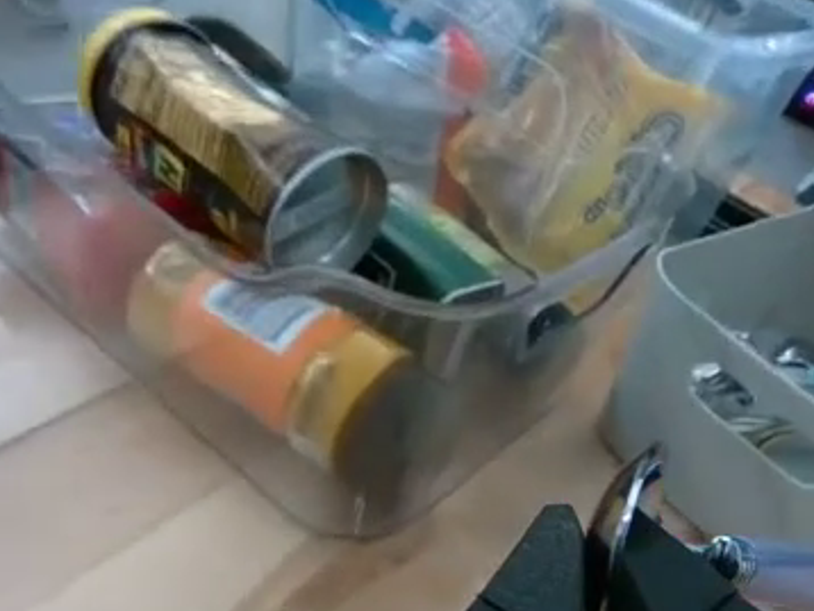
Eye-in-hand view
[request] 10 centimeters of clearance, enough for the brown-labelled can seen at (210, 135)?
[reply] Yes
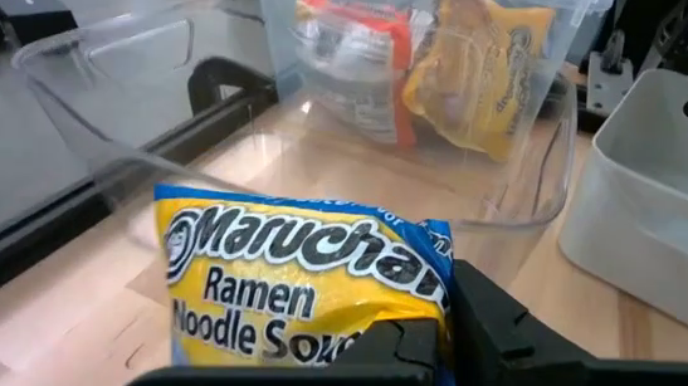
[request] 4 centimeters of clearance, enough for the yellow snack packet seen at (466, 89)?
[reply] No
